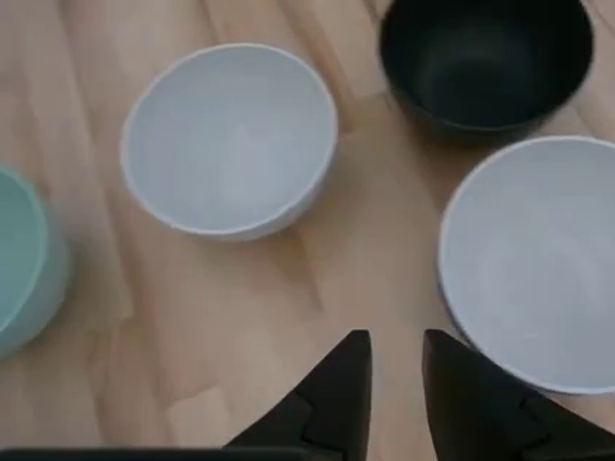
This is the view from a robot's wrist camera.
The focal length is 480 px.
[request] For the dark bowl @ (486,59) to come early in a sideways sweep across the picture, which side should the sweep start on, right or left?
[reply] Right
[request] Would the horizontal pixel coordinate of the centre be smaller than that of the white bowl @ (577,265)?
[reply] Yes
